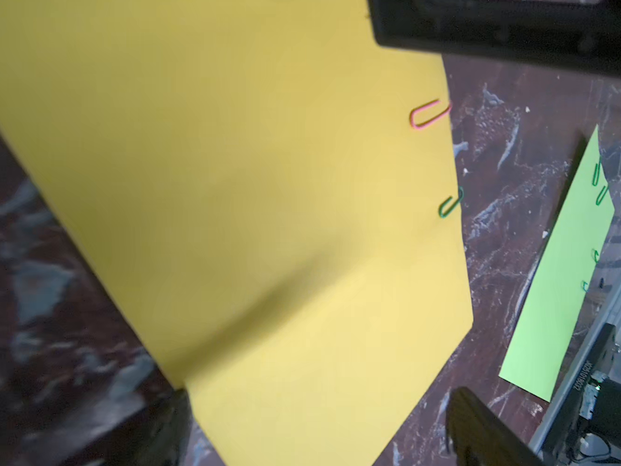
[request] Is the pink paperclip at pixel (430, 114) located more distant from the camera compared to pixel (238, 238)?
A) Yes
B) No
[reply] A
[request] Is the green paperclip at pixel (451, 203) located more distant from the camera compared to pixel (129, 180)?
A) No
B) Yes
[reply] B
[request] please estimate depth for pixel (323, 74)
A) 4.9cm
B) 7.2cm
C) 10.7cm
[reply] C
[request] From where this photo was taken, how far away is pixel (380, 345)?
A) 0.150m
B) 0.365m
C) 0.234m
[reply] A
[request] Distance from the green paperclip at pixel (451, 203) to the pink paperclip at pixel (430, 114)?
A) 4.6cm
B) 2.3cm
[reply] A
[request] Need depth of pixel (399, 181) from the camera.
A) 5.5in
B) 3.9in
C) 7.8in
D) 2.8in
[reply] A
